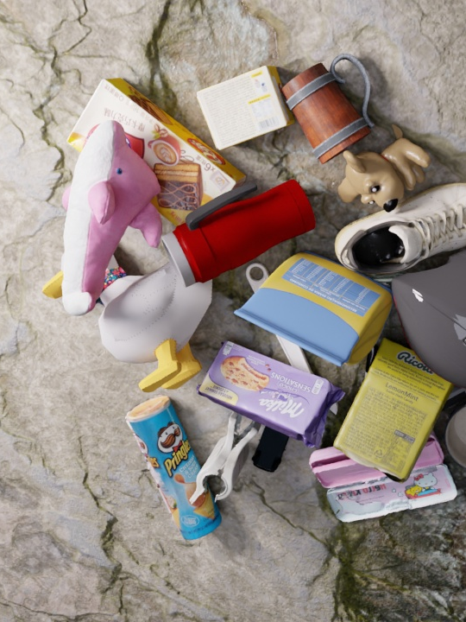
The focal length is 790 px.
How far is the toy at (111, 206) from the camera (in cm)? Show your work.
Opposite edges: (97, 126), (93, 307)
True size ≈ 24.4 cm
Size in the image = √((97 - 93)² + (307 - 126)²) = 181 px
Depth = focal length · true size / size in the image = 790 · 24.4 / 181 = 106.5 cm
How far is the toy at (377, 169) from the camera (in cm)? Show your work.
Opposite edges: (344, 202), (409, 139)
True size ≈ 12.1 cm
Size in the image = √((409 - 344)² + (202 - 139)²) = 91 px
Depth = focal length · true size / size in the image = 790 · 12.1 / 91 = 105.0 cm
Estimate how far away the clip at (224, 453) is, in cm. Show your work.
Opposite edges: (238, 413), (195, 504)
True size ≈ 15.4 cm
Size in the image = √((238 - 195)² + (504 - 413)²) = 101 px
Depth = focal length · true size / size in the image = 790 · 15.4 / 101 = 120.5 cm
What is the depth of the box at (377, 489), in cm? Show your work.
Opposite edges: (317, 479), (444, 457)
True size ≈ 20.0 cm
Size in the image = √((444 - 317)² + (479 - 457)²) = 129 px
Depth = focal length · true size / size in the image = 790 · 20.0 / 129 = 122.5 cm
